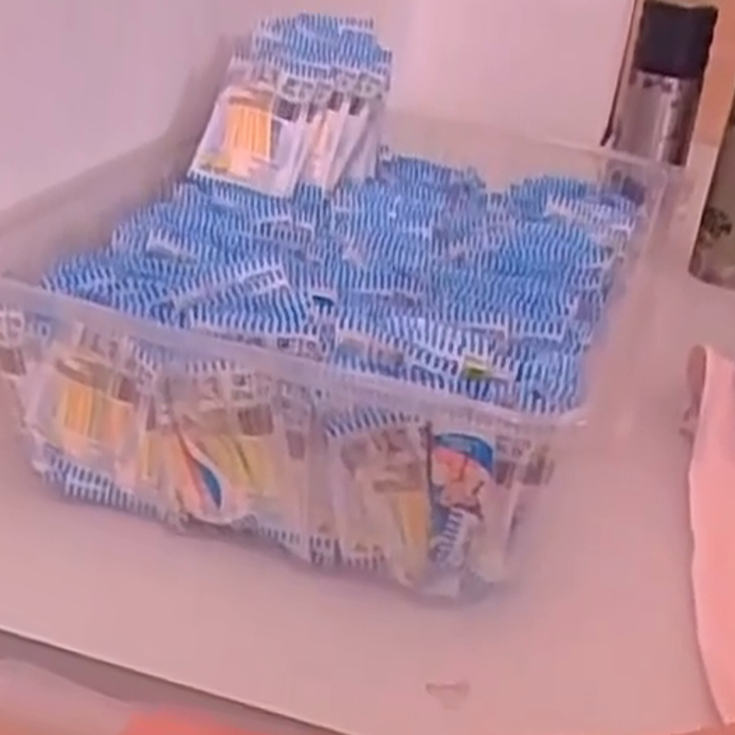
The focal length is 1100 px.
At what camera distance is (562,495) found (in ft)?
1.643

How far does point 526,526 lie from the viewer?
507 mm

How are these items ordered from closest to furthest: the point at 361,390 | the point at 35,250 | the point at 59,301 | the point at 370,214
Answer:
the point at 361,390 → the point at 59,301 → the point at 35,250 → the point at 370,214

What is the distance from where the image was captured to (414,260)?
26.84 inches

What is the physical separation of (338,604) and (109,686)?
0.114 meters

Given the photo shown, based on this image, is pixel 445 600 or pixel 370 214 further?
pixel 370 214

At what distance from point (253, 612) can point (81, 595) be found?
8.6cm

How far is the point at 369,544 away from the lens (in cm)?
53.6

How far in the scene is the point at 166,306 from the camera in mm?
582

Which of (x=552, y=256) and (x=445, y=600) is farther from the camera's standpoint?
(x=552, y=256)

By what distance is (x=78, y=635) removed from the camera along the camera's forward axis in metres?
0.508

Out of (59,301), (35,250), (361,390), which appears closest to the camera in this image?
(361,390)

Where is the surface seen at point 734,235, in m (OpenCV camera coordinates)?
(0.315, -0.113, 0.936)

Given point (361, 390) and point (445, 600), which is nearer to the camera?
point (361, 390)

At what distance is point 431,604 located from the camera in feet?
1.774

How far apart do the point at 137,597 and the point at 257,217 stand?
26.8cm

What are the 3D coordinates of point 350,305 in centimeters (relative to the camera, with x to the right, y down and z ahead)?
(-1.0, -3.4, 60.5)

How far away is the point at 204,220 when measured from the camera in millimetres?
686

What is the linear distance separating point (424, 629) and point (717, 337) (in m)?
0.562

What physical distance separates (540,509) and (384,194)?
1.089 feet

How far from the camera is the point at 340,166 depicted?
2.557ft

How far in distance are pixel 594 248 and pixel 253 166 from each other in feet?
0.792

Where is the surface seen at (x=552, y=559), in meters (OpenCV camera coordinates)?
(0.089, 0.093, 0.523)
